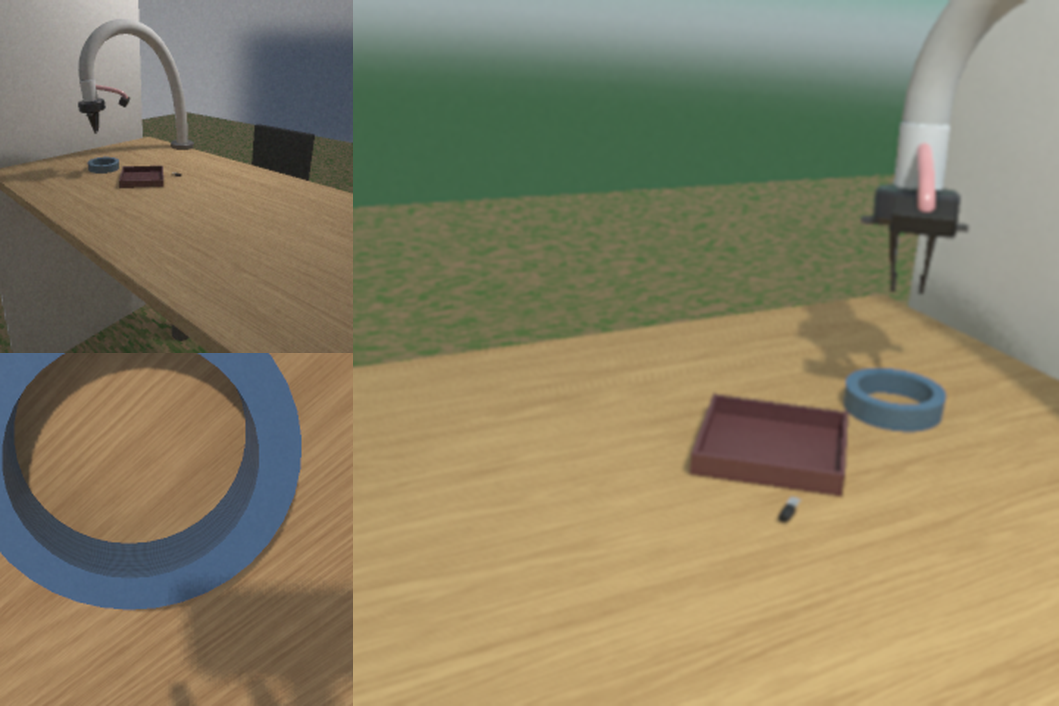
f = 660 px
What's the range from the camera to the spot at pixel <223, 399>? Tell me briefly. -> Close to 21.1 cm.
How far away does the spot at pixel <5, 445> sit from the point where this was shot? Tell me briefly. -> Estimated at 19.4 cm.
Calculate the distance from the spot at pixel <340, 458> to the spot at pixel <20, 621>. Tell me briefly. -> Estimated: 12.9 cm.
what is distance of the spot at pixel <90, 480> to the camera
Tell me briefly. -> It's roughly 22.0 cm from the lens.
